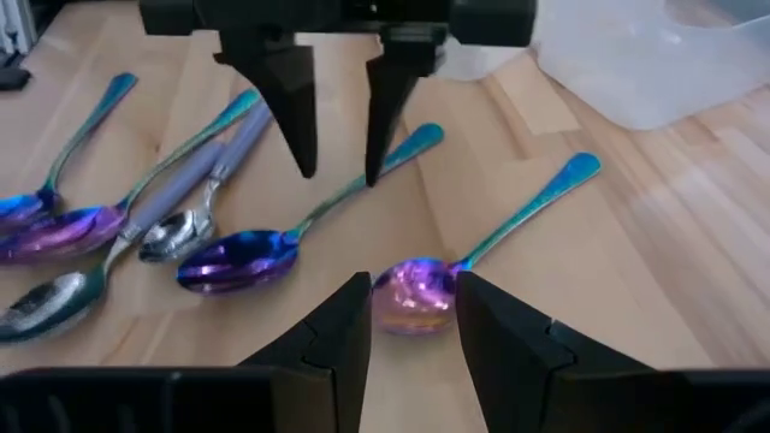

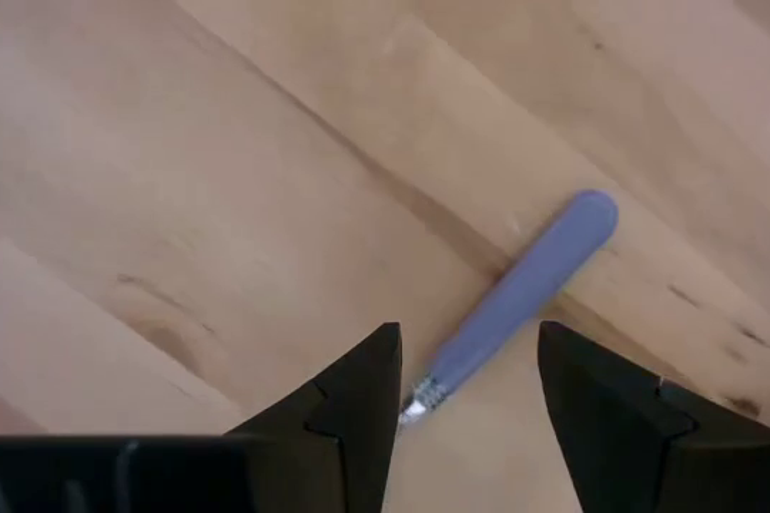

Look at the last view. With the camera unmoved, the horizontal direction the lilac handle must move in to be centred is left.
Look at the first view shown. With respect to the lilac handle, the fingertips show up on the right side of the frame.
